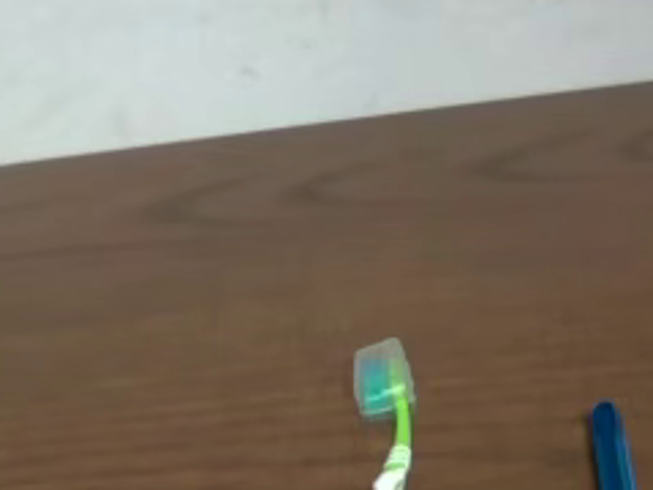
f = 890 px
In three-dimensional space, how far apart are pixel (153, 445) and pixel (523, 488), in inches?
roughly 5.9 in
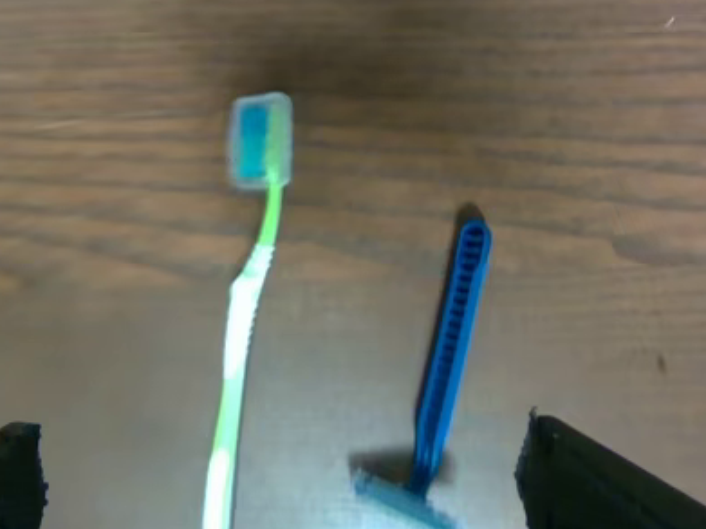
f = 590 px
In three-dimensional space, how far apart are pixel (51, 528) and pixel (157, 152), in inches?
roughly 6.4 in
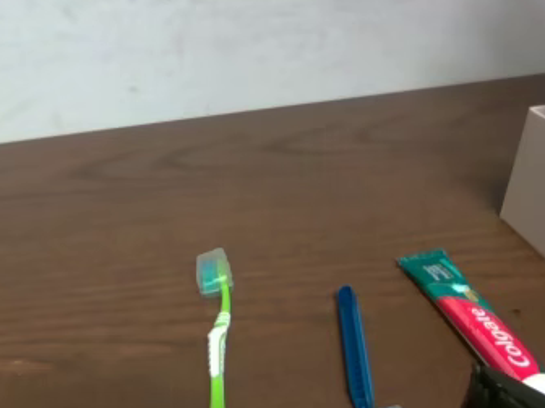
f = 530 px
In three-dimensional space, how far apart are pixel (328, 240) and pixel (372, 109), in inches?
roughly 10.3 in
